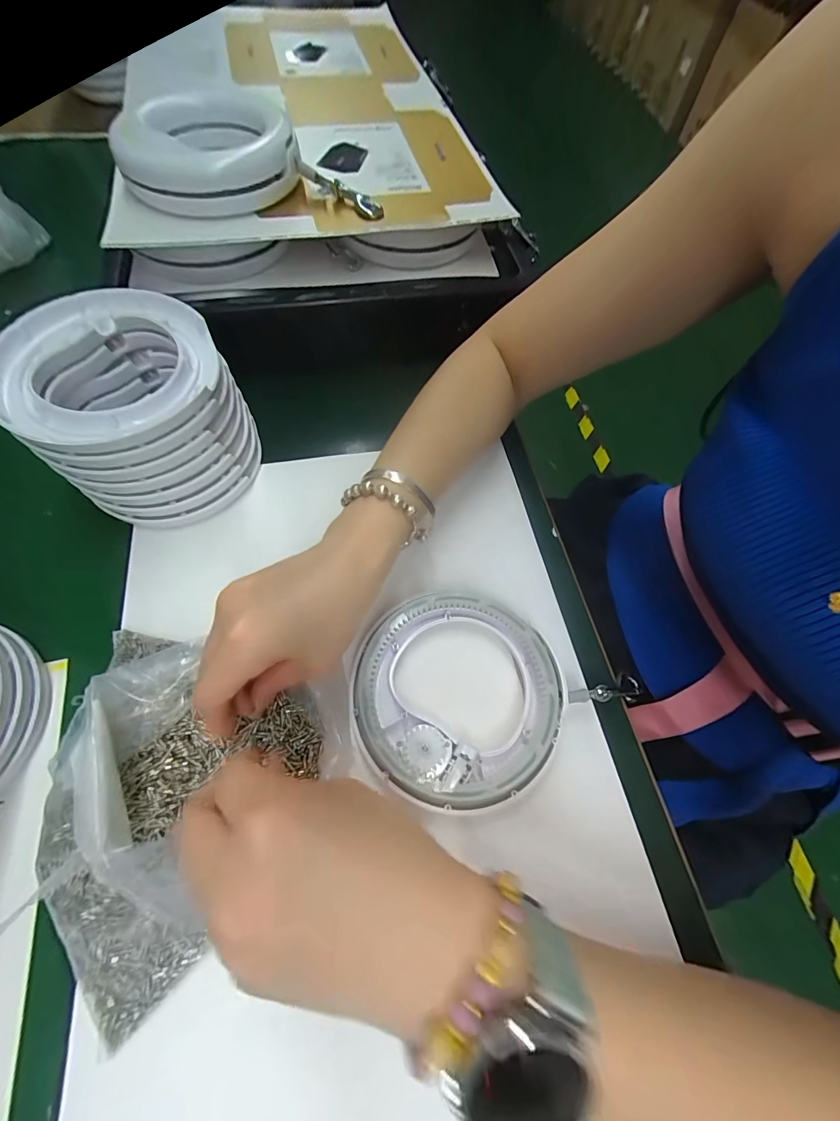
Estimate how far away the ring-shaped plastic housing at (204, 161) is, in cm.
30.4
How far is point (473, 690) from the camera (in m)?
0.247
